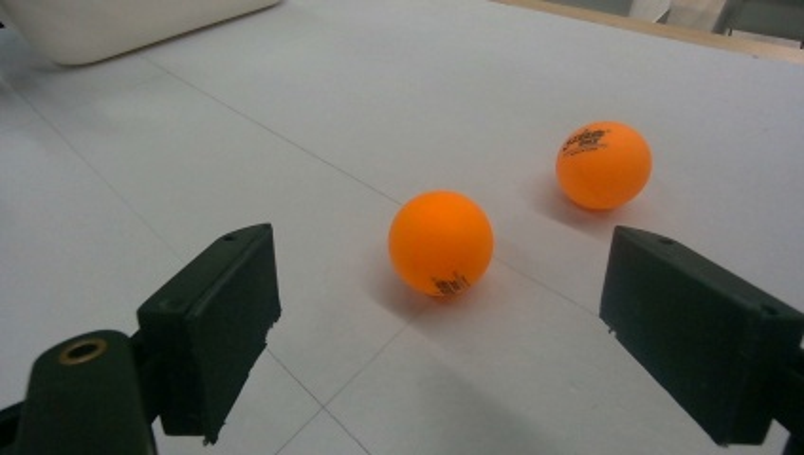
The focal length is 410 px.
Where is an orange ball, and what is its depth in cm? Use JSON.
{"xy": [438, 234], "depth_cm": 14.4}
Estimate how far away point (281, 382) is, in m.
0.146
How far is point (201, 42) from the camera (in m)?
0.380
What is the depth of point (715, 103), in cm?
26.7
